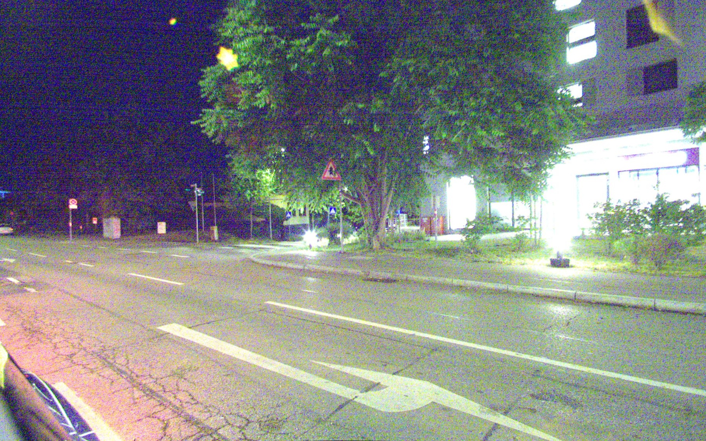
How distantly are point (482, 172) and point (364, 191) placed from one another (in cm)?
424

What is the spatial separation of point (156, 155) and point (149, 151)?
5.46 feet

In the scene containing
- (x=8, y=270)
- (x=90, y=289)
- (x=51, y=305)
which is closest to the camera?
(x=51, y=305)

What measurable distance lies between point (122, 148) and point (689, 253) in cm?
3314

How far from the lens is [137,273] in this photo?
10.4 metres

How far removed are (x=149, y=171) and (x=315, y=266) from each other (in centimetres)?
2663

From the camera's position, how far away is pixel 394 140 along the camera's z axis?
1033cm

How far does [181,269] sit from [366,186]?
6.67m

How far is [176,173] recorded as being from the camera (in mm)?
30757

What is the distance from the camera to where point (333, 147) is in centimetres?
1188

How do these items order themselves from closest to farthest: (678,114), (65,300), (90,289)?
(65,300), (90,289), (678,114)

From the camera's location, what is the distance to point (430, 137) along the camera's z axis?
12145 mm

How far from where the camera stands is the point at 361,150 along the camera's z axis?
9.58 m

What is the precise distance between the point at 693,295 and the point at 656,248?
245 centimetres

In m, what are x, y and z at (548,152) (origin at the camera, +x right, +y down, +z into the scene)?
(6.15, -1.99, 11.21)

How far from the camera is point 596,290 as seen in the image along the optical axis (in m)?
6.38

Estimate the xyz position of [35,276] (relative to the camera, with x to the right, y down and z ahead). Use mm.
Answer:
(-8592, 1529, 10107)

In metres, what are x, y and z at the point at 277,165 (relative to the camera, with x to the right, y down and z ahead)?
(-2.71, -2.02, 14.13)

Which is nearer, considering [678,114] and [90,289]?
[90,289]

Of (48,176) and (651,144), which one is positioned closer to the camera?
(651,144)

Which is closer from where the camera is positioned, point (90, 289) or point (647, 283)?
point (647, 283)

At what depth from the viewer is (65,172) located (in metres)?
35.8

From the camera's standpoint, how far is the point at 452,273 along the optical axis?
8.37 metres
